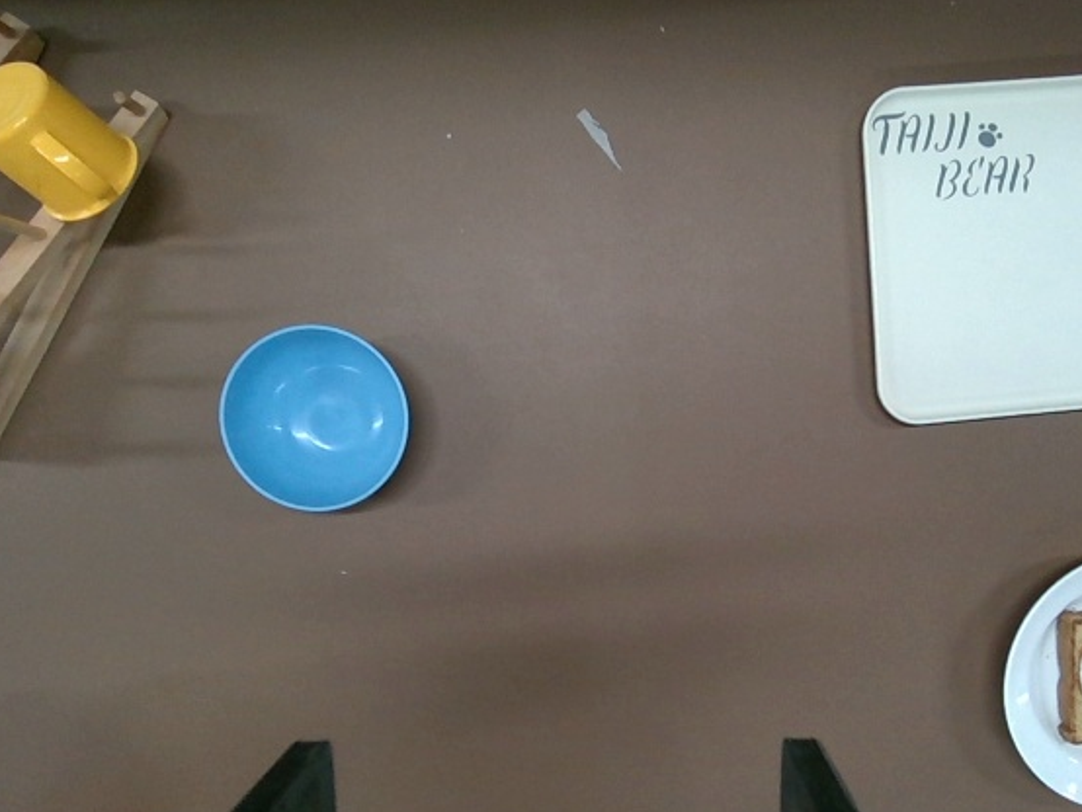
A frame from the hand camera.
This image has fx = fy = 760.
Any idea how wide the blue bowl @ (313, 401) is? 13.4 cm
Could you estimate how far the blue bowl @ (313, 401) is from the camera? 57.5 cm
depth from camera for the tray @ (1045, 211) 60.6 cm
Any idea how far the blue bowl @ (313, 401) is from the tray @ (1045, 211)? 59.9 cm
